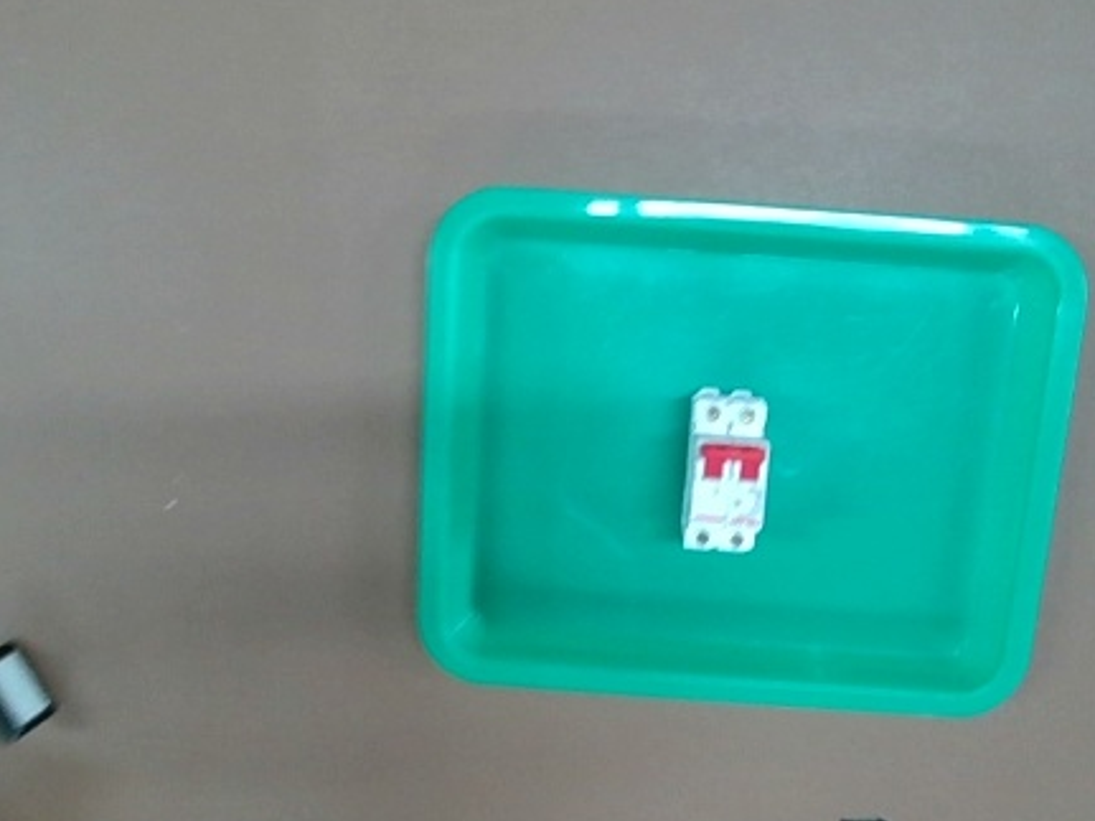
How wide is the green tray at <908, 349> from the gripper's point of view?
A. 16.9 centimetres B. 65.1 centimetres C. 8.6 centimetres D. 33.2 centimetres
D. 33.2 centimetres
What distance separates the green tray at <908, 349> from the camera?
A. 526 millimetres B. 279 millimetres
A. 526 millimetres
